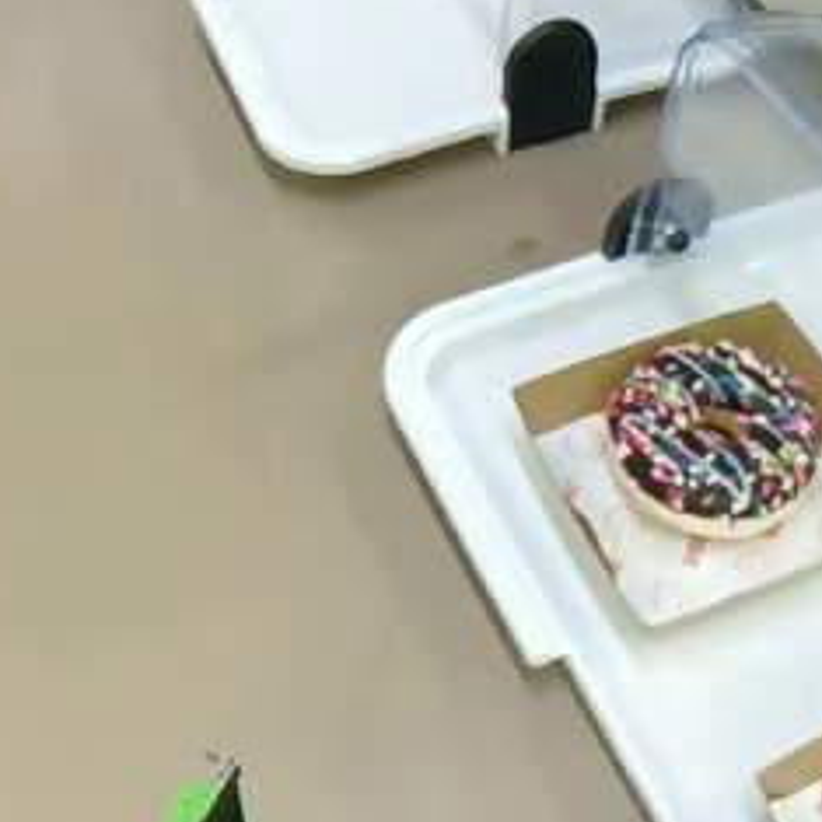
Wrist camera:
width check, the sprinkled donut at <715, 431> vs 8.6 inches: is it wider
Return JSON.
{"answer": false}

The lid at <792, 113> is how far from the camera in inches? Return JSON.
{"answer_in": 17.5}

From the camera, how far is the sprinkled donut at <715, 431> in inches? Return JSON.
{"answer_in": 21.2}

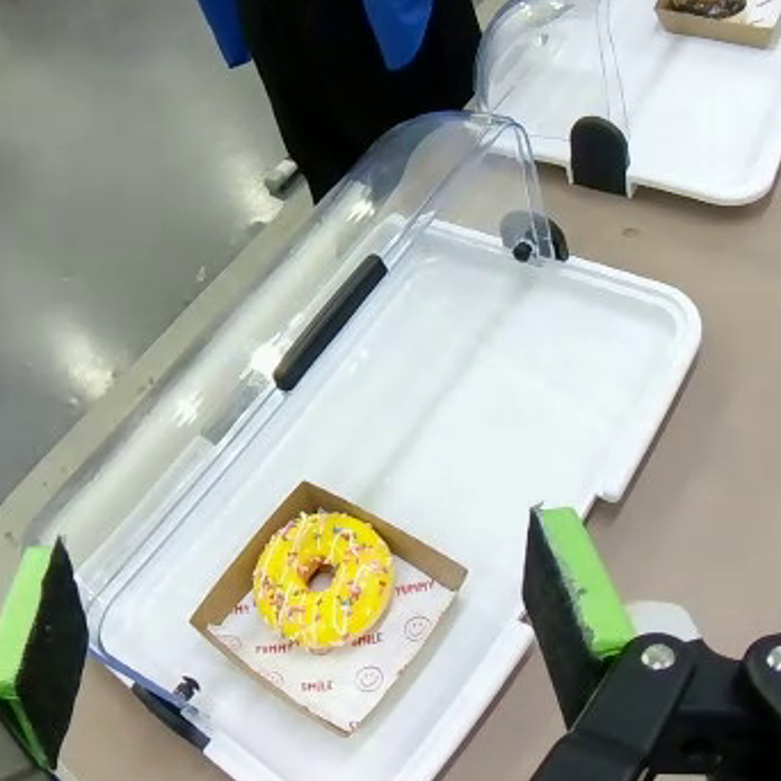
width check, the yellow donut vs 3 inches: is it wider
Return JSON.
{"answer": true}

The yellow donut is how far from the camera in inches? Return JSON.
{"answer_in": 19.6}

